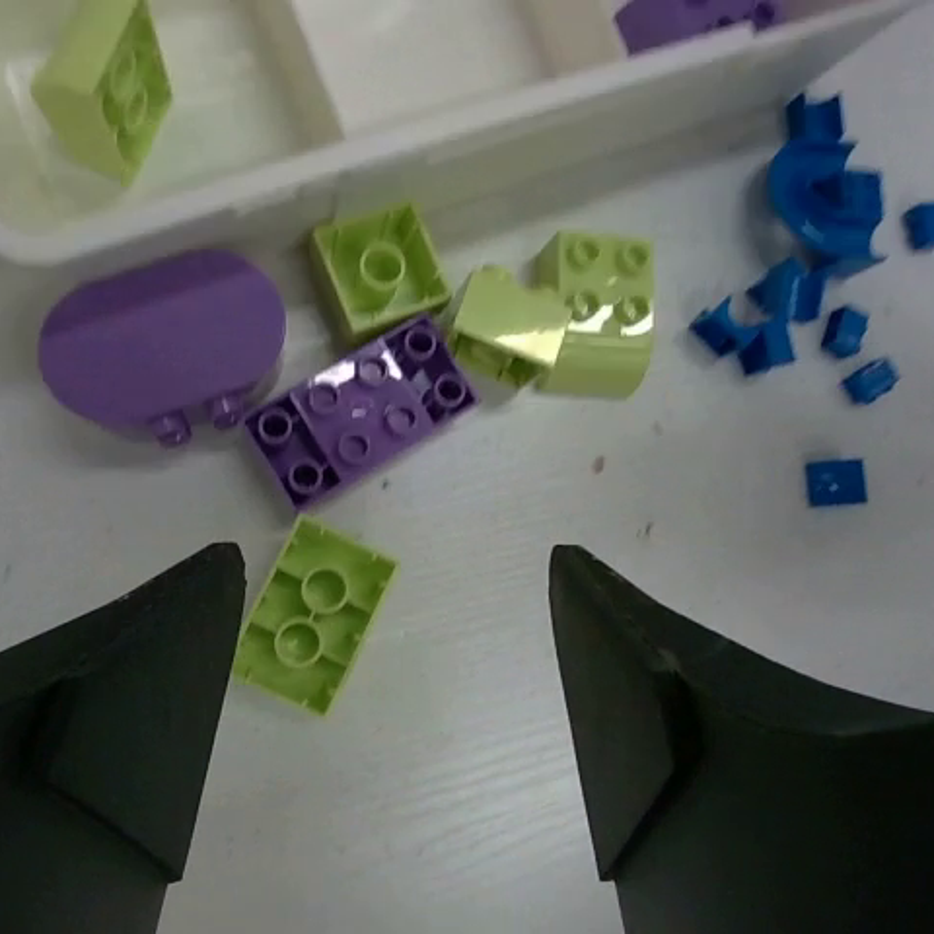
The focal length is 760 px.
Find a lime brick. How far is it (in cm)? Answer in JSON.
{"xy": [322, 598], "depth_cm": 21.2}
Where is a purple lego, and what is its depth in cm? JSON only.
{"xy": [364, 409], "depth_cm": 22.0}
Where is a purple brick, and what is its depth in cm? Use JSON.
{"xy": [650, 34], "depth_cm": 25.5}
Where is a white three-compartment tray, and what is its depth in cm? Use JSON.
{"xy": [318, 107], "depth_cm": 22.2}
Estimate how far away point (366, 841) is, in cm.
22.8
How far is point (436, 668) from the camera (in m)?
0.24
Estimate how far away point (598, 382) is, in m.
0.25
